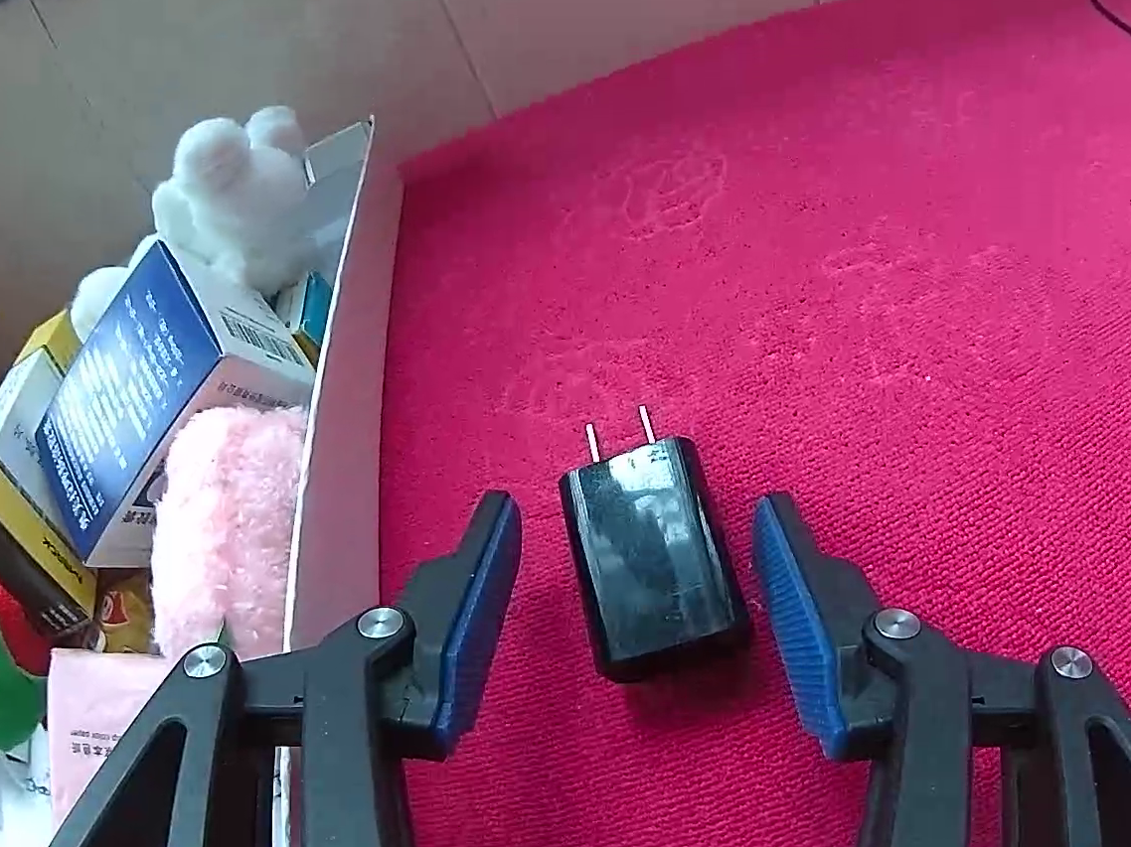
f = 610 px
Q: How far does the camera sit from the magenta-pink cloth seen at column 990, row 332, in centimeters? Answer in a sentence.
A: The camera sees the magenta-pink cloth seen at column 990, row 332 at a depth of 13.9 cm.
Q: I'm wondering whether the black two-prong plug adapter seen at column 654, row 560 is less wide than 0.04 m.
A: Yes.
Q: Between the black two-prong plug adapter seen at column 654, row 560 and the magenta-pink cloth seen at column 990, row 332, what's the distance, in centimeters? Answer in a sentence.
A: A string stretched from the black two-prong plug adapter seen at column 654, row 560 to the magenta-pink cloth seen at column 990, row 332 would measure 10.4 cm.
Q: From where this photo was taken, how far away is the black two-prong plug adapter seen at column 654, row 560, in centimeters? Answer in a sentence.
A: From the lens, the black two-prong plug adapter seen at column 654, row 560 is about 10.8 cm away.
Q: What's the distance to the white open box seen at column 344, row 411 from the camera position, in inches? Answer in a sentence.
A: Seen from the camera, the white open box seen at column 344, row 411 lies at a depth of 5.8 in.
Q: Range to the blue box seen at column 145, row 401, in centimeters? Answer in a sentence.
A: The z-distance from the camera to the blue box seen at column 145, row 401 is 11.6 cm.
